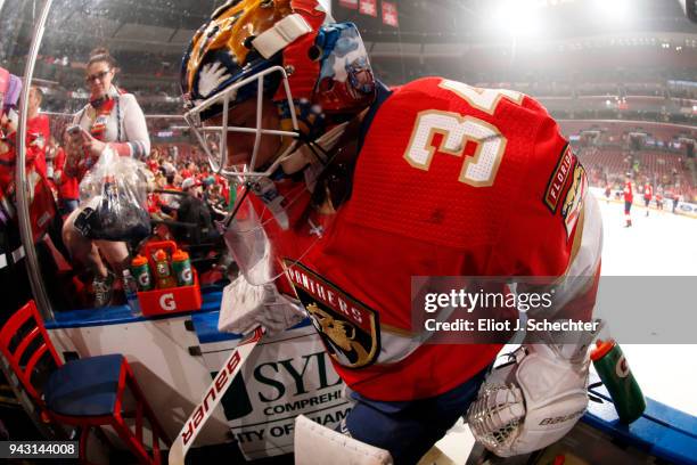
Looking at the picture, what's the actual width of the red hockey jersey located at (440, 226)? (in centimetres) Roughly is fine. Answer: 69 centimetres wide.
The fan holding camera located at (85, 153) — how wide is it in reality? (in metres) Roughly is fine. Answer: Approximately 0.37 metres.
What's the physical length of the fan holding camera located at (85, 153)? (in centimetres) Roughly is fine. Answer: My estimate is 131 centimetres.
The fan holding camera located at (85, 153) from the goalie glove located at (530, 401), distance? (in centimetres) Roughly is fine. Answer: Approximately 258 centimetres.
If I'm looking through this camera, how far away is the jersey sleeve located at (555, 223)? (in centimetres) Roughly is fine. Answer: That's 129 centimetres.
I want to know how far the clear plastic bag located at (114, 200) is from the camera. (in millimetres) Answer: That's 2977 millimetres.
